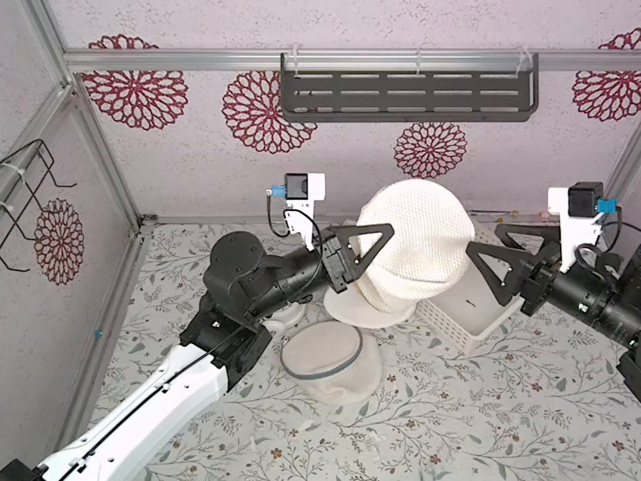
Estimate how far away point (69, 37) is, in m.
0.93
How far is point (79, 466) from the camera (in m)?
0.43
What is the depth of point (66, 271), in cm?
100.2
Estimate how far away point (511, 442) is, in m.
0.88
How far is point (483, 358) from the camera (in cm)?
99.5
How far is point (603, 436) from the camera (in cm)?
88.7
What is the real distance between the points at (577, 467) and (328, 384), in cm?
45.5
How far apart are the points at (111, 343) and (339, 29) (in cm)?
77.6
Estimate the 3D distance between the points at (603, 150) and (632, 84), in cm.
15.9
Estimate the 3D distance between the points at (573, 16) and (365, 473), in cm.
90.4
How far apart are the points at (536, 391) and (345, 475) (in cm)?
39.8
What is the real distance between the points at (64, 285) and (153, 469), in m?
0.41
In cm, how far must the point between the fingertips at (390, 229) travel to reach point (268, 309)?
18.2
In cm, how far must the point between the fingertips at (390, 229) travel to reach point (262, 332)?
20.4
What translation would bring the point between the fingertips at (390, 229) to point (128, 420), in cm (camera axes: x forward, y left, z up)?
-16.2, 25.9, -19.0
